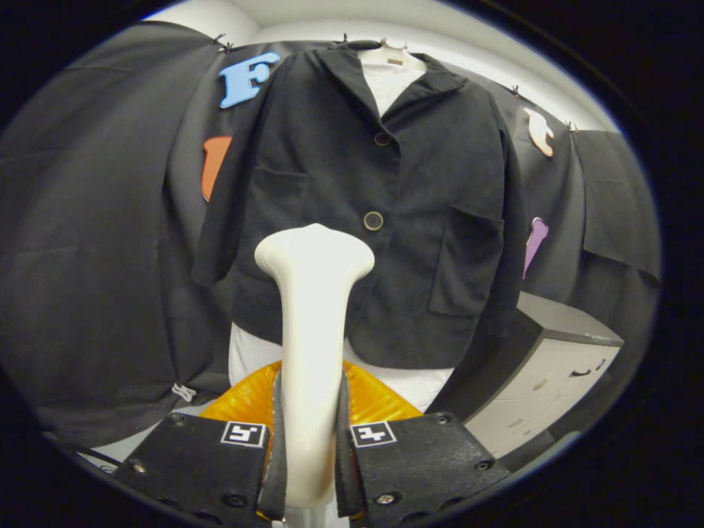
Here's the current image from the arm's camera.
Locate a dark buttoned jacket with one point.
(374, 213)

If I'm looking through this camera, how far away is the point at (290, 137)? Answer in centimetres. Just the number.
26.4

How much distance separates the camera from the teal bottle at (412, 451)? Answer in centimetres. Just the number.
Not in the image

